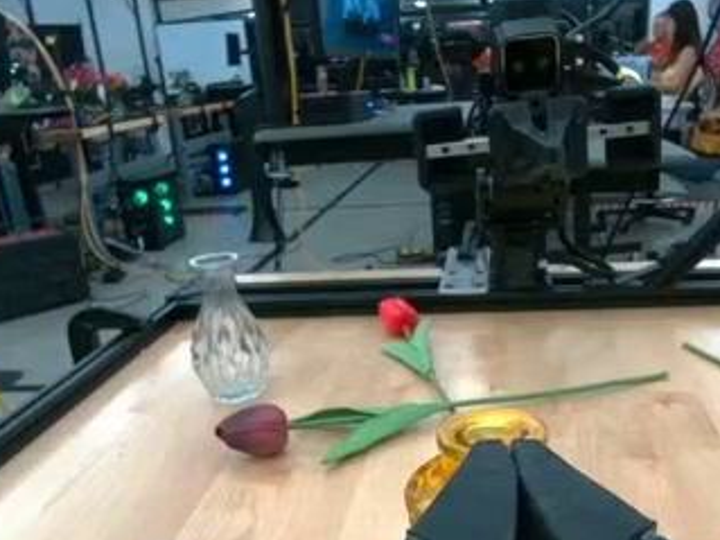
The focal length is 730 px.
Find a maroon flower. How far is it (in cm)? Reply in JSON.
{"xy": [251, 430], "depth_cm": 48.1}
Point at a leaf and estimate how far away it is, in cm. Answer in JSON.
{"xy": [398, 419], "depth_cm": 52.4}
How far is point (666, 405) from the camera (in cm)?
53.6
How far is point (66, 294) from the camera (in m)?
3.762
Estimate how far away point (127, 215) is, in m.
4.747
